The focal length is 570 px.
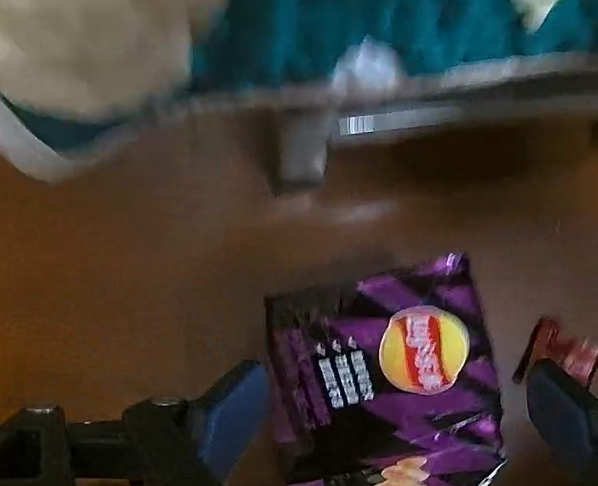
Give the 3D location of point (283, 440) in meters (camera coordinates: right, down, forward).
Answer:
(-0.014, 0.134, 0.379)

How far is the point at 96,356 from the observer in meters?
0.378

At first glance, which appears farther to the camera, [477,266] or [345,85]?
[477,266]

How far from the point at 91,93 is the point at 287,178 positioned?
0.261 meters

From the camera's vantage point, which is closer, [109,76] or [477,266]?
[109,76]

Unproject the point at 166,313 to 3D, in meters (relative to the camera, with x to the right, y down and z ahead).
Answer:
(-0.092, 0.048, 0.387)

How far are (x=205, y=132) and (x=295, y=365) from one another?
17.4 centimetres

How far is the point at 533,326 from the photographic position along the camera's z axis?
0.407 m

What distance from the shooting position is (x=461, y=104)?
0.334 m

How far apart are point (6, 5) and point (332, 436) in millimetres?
329

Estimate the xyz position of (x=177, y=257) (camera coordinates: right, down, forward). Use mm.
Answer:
(-85, 10, 393)

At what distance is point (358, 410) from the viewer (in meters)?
0.365

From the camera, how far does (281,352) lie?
0.379 m

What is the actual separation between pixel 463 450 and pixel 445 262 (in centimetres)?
13.3

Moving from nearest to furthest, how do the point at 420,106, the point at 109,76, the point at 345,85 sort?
the point at 109,76 < the point at 345,85 < the point at 420,106

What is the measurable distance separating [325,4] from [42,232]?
0.312 metres

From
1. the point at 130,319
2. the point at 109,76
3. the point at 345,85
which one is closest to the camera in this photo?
the point at 109,76

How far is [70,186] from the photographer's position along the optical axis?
0.396 m

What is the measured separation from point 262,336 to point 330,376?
56 mm

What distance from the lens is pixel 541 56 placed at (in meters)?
0.212

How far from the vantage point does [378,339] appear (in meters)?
0.360

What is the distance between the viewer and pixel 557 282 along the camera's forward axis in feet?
1.354
